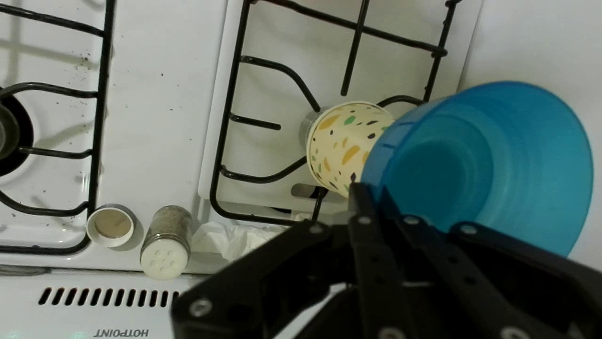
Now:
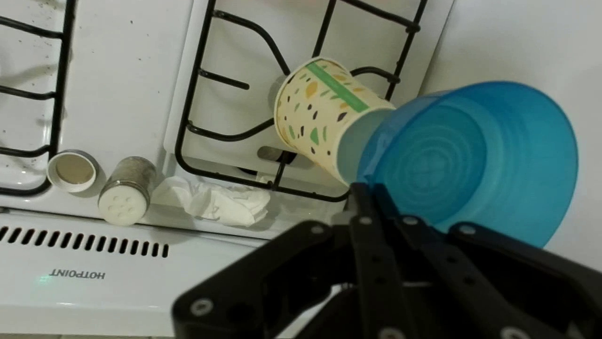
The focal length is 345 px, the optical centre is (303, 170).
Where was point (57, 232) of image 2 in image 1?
[99, 290]
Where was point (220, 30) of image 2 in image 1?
[248, 74]
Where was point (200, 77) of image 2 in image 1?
[231, 122]
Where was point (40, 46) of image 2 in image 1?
[76, 106]
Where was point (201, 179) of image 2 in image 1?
[236, 222]
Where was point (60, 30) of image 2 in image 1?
[95, 89]
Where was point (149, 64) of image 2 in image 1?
[180, 114]
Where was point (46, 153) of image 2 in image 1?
[85, 210]
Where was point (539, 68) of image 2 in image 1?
[580, 82]
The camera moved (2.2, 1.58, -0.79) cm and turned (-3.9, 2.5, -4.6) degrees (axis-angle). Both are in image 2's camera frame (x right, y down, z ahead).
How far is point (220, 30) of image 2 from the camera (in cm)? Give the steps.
Match in image 1: (248, 74)
Lens distortion: small
With the camera's turn undone = (248, 74) rotated by (3.9, -2.5, 4.6) degrees = (240, 42)
Parallax in x = 240 - 220 = 20 px
Pixels from centre = 240 - 303 = -63 px
Depth = (focal length * move right - pixels from centre * move ahead) / parallax = (345 * 2.2 - (-63) * (-0.79)) / 20 = (759 - 49.77) / 20 = 709.23 / 20 = 35.5 cm
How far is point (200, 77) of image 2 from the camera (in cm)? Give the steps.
Match in image 1: (231, 122)
Lens distortion: small
With the camera's turn undone = (231, 122) rotated by (3.9, -2.5, 4.6) degrees = (219, 91)
Parallax in x = 219 - 200 = 19 px
Pixels from centre = 219 - 303 = -84 px
Depth = (focal length * move right - pixels from centre * move ahead) / parallax = (345 * 2.2 - (-84) * (-0.79)) / 19 = (759 - 66.36) / 19 = 692.64 / 19 = 36.5 cm
